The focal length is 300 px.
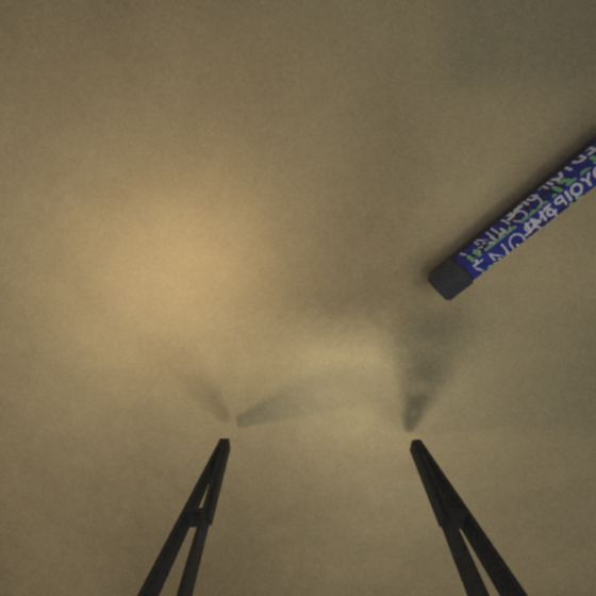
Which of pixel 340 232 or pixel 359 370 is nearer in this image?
pixel 340 232

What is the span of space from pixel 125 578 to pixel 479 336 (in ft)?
0.868

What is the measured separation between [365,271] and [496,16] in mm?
79

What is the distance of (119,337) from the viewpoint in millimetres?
125

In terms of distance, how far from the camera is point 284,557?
17.9 centimetres

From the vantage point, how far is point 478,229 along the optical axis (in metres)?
0.102

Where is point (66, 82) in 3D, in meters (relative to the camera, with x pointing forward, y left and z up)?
(0.091, 0.071, 0.066)

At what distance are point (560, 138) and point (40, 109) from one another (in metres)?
0.163

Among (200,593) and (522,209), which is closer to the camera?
(522,209)

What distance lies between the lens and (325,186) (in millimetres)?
99

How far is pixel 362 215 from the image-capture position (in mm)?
102

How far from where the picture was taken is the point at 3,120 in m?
0.096

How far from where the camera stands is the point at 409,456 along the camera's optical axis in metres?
0.143

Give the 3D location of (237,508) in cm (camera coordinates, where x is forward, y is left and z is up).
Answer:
(16.4, 3.3, -11.6)

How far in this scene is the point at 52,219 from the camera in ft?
0.353

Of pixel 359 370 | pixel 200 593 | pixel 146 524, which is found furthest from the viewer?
pixel 200 593

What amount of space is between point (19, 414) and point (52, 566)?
0.434 feet
